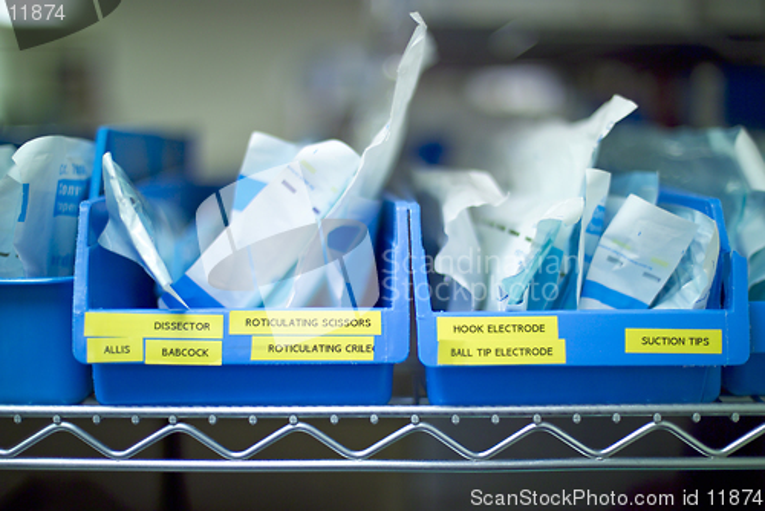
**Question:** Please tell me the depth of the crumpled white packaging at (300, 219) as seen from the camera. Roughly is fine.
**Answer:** 347 mm

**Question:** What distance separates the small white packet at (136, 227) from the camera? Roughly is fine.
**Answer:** 322 mm

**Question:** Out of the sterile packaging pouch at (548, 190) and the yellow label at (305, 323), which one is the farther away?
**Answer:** the sterile packaging pouch

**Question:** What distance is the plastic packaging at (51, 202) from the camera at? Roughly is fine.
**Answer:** 357 mm

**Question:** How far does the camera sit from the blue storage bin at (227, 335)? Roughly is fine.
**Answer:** 323 mm

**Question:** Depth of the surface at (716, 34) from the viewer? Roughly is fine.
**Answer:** 522 mm

